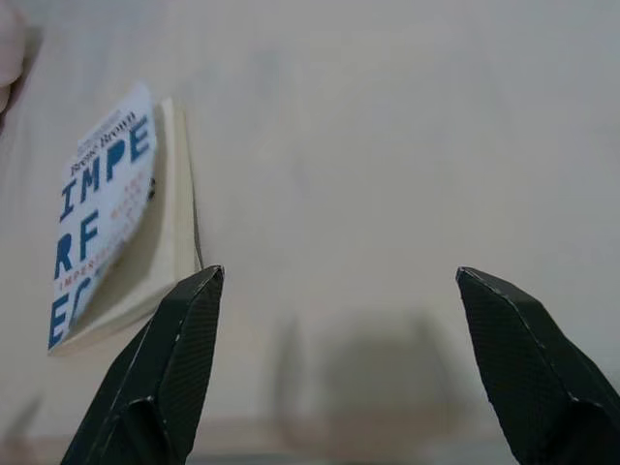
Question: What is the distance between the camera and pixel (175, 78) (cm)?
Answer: 39.0 centimeters

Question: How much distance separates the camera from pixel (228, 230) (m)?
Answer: 0.277 meters

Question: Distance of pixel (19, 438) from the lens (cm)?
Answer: 28.4 centimeters

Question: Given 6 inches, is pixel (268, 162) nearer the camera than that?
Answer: no

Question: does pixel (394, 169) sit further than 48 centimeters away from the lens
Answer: no

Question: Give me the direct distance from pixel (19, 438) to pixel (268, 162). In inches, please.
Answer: 10.6 inches

